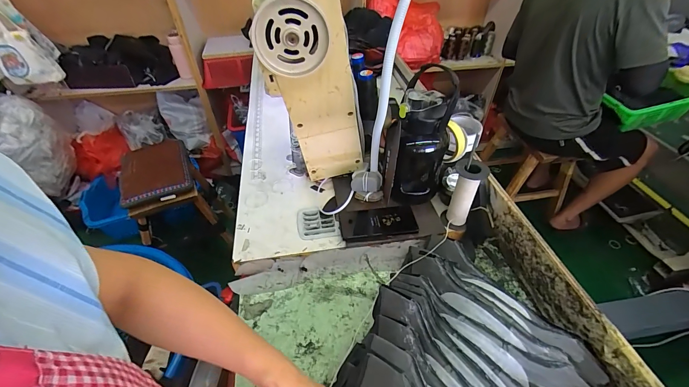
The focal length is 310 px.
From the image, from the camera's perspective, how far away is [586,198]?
1.48 metres

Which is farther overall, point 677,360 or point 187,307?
point 677,360

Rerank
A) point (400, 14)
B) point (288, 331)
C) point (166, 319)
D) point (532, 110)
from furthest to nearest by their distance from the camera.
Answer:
point (532, 110) > point (288, 331) > point (400, 14) > point (166, 319)

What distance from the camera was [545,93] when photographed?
50.20 inches

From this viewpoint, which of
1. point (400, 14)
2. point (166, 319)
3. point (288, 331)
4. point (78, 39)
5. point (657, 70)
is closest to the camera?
point (166, 319)

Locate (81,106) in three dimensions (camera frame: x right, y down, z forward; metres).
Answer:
(-1.542, -0.511, 1.821)

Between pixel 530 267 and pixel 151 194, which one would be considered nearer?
pixel 530 267

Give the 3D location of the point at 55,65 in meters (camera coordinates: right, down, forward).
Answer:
(-1.339, -0.592, 1.441)

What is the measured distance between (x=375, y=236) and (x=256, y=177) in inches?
13.40

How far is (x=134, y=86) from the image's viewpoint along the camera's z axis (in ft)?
5.16

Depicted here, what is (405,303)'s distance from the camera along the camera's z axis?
429 mm

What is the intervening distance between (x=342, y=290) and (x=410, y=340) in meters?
0.20

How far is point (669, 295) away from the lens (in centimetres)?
111.9

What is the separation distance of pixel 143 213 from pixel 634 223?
2.33m

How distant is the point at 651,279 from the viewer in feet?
4.70

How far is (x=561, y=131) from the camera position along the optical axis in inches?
48.68

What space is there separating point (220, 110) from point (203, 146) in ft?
0.82

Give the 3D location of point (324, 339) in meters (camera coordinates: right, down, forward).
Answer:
(-0.033, 0.240, 0.512)

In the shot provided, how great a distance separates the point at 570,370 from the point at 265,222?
54.5 centimetres

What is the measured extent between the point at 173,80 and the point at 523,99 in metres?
1.72

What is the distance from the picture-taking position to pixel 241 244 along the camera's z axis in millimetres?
624

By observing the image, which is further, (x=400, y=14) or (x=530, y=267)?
(x=530, y=267)

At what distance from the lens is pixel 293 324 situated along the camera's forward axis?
530 mm
